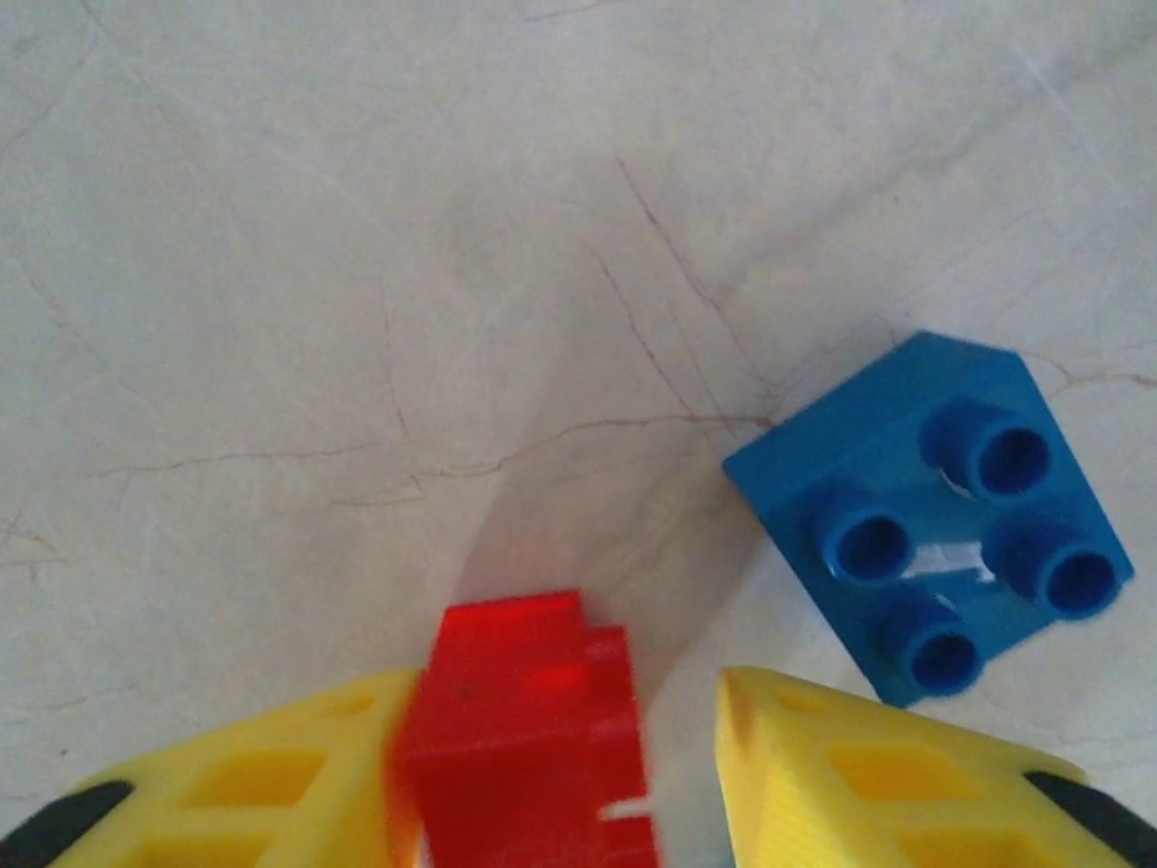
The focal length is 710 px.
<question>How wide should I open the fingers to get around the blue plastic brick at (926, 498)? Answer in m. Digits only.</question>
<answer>0.029</answer>
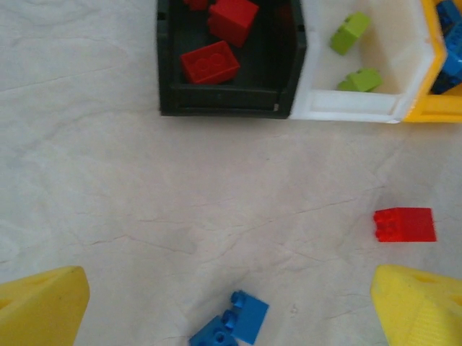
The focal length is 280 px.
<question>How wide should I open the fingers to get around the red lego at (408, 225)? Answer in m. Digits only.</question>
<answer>0.031</answer>
